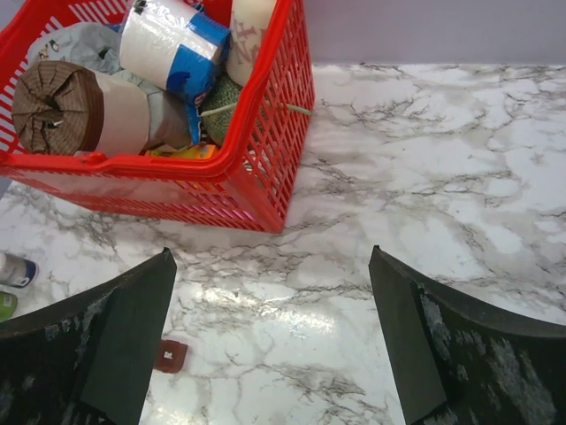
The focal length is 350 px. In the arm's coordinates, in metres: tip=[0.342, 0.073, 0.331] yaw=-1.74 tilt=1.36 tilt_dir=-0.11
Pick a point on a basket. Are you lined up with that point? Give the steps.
Basket: pixel (240, 188)
Where the gripper would land if lowered vertically: (356, 346)
Offset right in the image ≈ -0.078 m
Offset up in the image ≈ 0.130 m
Image right, in the arm's axes = (cos(yaw), sin(yaw)) = (cos(-1.74), sin(-1.74)) = (-0.168, -0.986)
Image up, in the arm's axes = (-sin(yaw), cos(yaw)) = (0.986, -0.168)
Move = offset right × image right + offset up × image up = -0.078 × (-0.168, -0.986) + 0.130 × (0.986, -0.168) = (0.141, 0.055) m
New position = tip + move = (0.342, 0.073) + (0.141, 0.055) = (0.483, 0.128) m
Distance to move = √(0.141² + 0.055²) = 0.151 m
Lined up (within 0.02 m)? 0.151 ≥ 0.02, so no
